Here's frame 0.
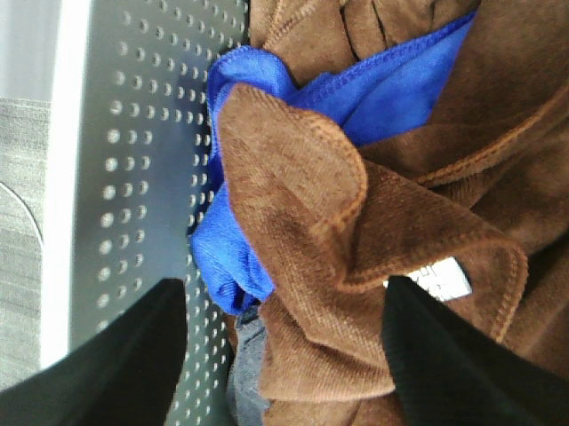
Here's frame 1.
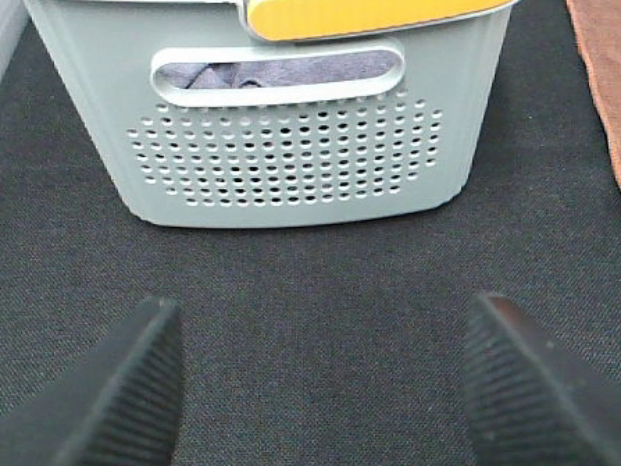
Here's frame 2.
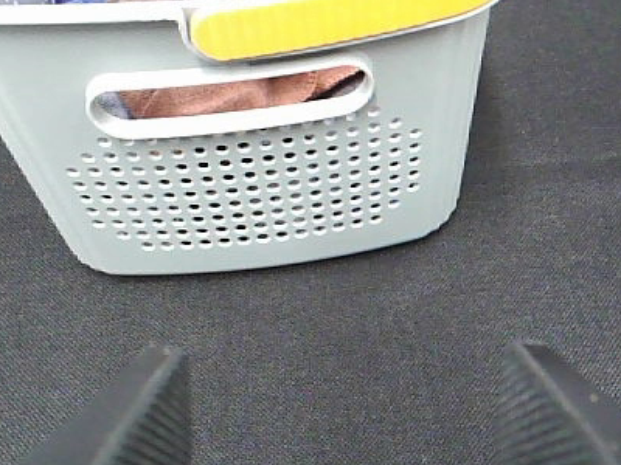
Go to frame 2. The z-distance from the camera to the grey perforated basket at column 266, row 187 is 38 cm.
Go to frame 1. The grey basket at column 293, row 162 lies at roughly 38 cm from the camera.
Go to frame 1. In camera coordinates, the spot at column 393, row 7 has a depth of 29 cm.
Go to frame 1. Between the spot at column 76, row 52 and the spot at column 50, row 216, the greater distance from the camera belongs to the spot at column 50, row 216.
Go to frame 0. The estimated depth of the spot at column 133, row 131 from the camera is 17 cm.
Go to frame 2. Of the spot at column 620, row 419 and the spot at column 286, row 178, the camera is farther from the spot at column 286, row 178.
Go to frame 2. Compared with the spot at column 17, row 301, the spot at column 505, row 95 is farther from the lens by 7 cm.
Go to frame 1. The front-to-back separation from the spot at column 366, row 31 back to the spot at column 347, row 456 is 6 cm.
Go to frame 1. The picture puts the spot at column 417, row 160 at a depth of 39 cm.
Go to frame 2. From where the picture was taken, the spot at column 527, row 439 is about 11 cm away.
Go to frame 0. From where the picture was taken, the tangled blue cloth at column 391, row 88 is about 20 cm away.
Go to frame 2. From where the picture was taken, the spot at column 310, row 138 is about 36 cm away.
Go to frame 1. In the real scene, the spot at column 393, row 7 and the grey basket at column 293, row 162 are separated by 12 cm, point to point.
